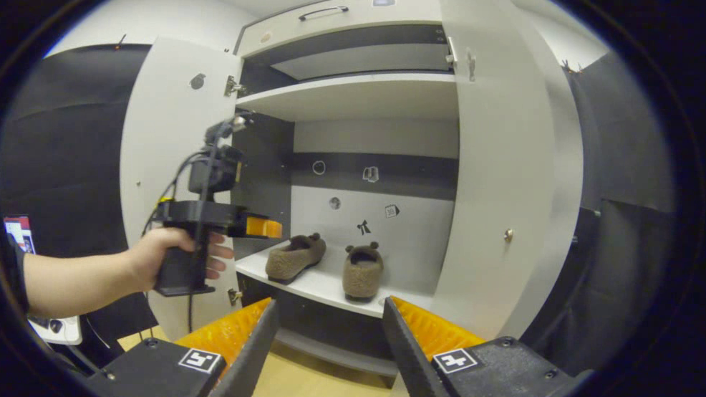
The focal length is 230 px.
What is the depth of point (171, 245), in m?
0.189
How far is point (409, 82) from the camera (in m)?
0.290
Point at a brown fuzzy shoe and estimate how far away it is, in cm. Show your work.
Pixel: (357, 275)
Edges: (343, 267), (382, 272)
Apparent size = √((382 - 343)² + (272 - 267)²) = 39 px
Real size ≈ 7.3 cm
Depth = focal length × real size / apparent size = 230 × 7.3 / 39 = 43.1 cm
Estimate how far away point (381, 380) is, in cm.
43.6
